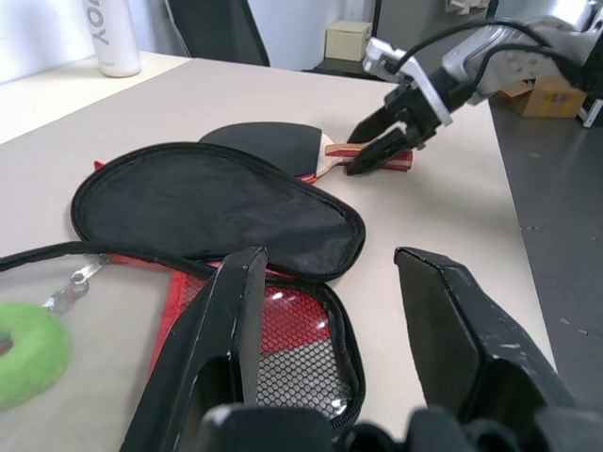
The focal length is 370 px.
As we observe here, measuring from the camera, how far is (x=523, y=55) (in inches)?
12.43

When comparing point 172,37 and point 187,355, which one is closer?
point 187,355

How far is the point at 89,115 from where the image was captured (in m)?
0.544

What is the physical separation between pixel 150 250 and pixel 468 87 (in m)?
0.318

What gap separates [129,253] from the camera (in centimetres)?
26.9

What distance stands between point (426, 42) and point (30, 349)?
391mm

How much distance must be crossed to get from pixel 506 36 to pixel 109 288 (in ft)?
1.233

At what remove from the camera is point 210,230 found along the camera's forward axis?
312 millimetres

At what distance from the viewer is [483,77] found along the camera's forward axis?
1.139 feet

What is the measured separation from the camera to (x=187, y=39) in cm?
95.4

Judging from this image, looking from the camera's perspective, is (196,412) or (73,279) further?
(73,279)

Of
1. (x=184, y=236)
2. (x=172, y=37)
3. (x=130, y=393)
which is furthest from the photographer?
(x=172, y=37)

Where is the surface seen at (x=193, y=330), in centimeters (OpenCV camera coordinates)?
(-1.9, 1.8, 6.6)

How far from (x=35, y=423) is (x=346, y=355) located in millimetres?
168

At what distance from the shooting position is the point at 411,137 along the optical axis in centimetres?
38.1

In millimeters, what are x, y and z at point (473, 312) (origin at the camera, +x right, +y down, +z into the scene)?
(32, 16, 69)

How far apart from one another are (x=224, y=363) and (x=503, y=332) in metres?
0.049

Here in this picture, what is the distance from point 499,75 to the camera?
13.32 inches

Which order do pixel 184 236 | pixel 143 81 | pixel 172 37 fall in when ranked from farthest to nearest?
pixel 172 37
pixel 143 81
pixel 184 236

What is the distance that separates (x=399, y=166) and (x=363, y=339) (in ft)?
0.775

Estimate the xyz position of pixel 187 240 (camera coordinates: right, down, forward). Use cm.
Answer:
(-9.3, 1.0, 30.2)

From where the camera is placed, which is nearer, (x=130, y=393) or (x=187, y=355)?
(x=187, y=355)

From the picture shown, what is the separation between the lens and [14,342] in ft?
0.694
